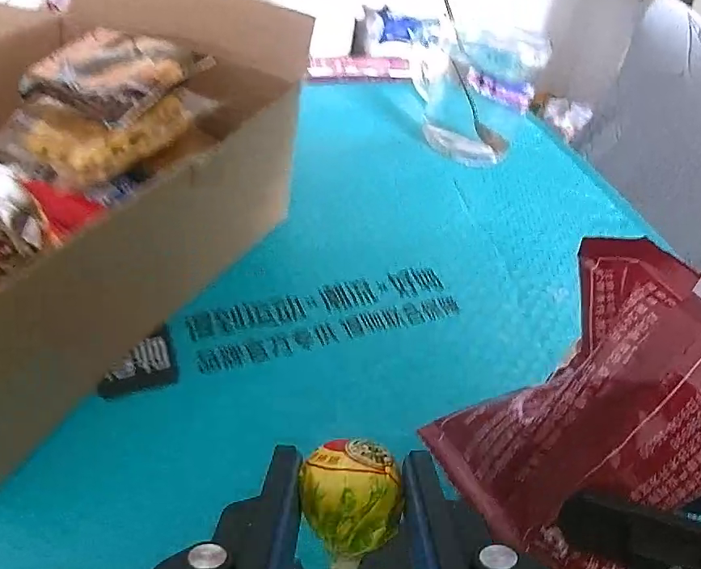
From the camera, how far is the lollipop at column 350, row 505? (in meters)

0.100 meters

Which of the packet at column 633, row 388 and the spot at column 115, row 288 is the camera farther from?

the spot at column 115, row 288

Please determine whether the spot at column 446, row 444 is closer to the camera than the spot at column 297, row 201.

yes

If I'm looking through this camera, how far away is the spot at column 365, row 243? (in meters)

0.284 meters

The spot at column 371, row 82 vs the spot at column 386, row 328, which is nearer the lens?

the spot at column 386, row 328

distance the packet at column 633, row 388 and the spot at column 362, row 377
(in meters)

0.125 meters

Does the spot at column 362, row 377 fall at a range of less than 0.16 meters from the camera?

no

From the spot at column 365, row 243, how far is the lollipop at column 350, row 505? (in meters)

0.198 meters

